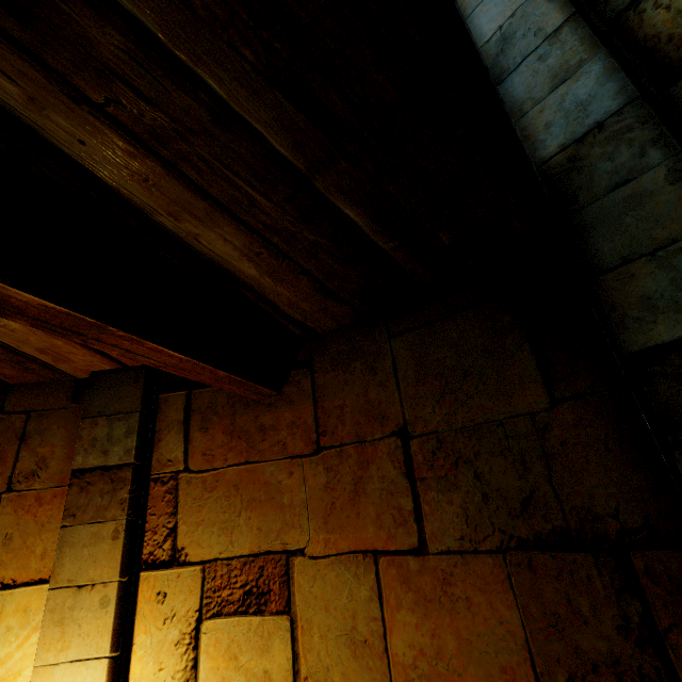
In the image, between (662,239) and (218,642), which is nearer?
(662,239)

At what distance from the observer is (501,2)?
88.3 inches

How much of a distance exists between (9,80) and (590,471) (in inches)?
97.5

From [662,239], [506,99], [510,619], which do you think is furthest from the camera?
[506,99]

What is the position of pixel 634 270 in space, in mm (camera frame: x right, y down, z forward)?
(1246, -301, 1447)

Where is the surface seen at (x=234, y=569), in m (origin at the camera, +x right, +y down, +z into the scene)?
(-0.69, 1.50, 2.23)

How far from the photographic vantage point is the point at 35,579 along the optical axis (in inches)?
91.7

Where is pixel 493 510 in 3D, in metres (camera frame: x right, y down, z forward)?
(0.77, 0.86, 1.72)

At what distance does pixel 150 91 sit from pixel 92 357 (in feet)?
7.28

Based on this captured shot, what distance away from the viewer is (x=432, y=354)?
214cm

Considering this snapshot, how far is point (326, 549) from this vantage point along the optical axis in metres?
2.10

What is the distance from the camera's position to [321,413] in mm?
2422

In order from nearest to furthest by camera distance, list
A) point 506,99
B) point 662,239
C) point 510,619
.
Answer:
point 662,239
point 510,619
point 506,99

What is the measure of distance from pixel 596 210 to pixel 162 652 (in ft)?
11.4

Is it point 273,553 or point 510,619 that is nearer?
point 510,619

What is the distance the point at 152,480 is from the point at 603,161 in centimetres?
339

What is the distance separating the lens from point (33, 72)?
36.9 inches

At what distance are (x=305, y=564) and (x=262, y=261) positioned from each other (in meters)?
1.84

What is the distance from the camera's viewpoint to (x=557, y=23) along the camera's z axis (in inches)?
75.3

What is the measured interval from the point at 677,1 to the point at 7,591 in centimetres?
508

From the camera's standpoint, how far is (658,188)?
4.71 ft

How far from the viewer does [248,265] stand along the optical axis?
5.90 ft

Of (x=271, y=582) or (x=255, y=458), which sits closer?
(x=271, y=582)
